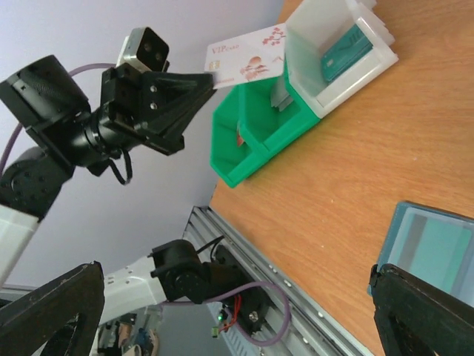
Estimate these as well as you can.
Q1. As seen by the hand camera, should the hand move up or down to line up on the card?
A. down
B. up
A1. B. up

Q2. How far left/right must the TCP travel to sit in line with the card in centimetres?
A2. 1.2 cm right

Q3. Tool tip moves 30 cm along its heading. Still short of the card afterwards?
A. Yes
B. No
A3. B. No

